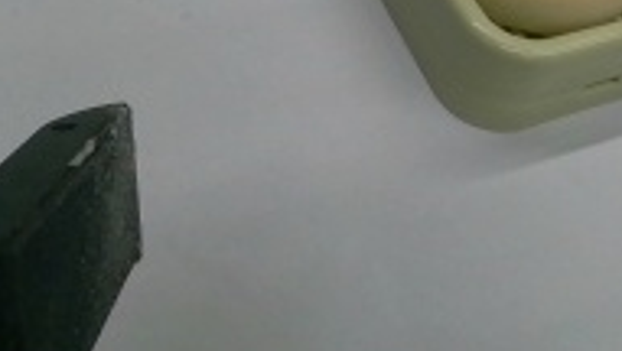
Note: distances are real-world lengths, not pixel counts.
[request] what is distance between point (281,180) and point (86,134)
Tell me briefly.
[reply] About 11.3 cm, straight-line.
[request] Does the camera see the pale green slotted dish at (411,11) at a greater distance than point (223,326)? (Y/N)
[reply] Y
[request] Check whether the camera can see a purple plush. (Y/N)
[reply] N
